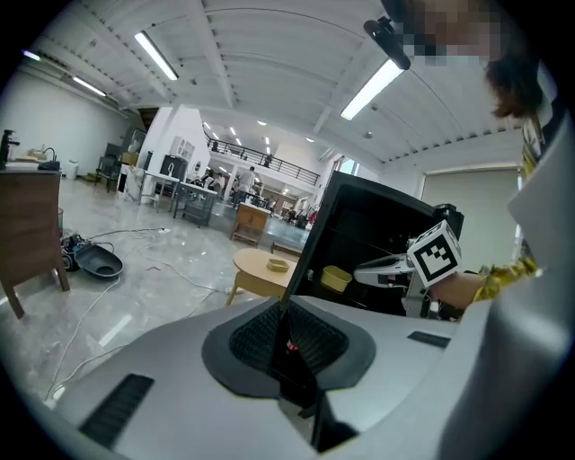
Of point (x=287, y=129) and the round wooden table at pixel (x=265, y=265), the lower depth value goes to the round wooden table at pixel (x=265, y=265).
The distance between the lens and point (x=328, y=294) is 0.50 metres.
Going straight from the round wooden table at pixel (x=265, y=265) to point (x=172, y=188) covers 3.20 metres.
The depth of point (x=189, y=231) exceeds that of point (x=342, y=182) by 1.72 metres.
Point (x=172, y=188) lies at roughly 2.55 metres from the camera.
Point (x=234, y=243) is at a depth of 2.43 metres.
From the lens, point (x=388, y=155) is about 2.40 metres away.
